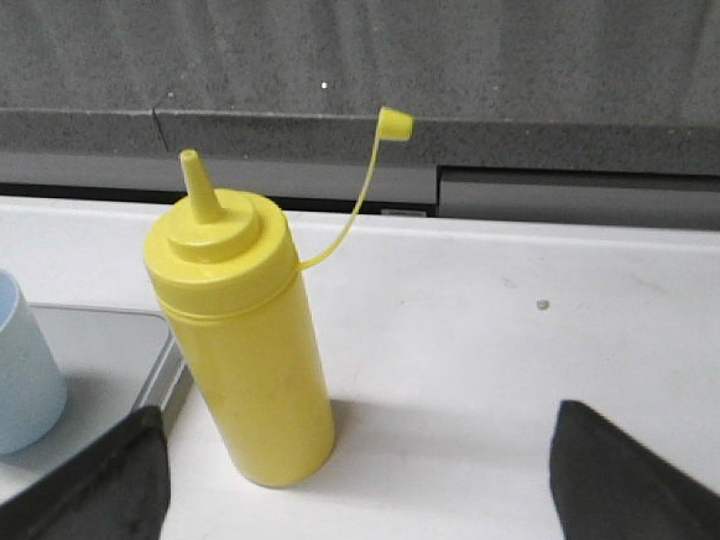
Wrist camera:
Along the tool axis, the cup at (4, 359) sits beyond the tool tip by 15.8cm.
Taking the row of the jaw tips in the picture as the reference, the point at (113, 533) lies below it.
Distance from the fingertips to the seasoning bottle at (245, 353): 14.8cm.
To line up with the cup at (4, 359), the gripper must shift left.
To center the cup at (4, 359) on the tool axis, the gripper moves 17.0cm left and 6.4cm down.
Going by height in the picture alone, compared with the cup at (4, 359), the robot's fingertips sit lower.
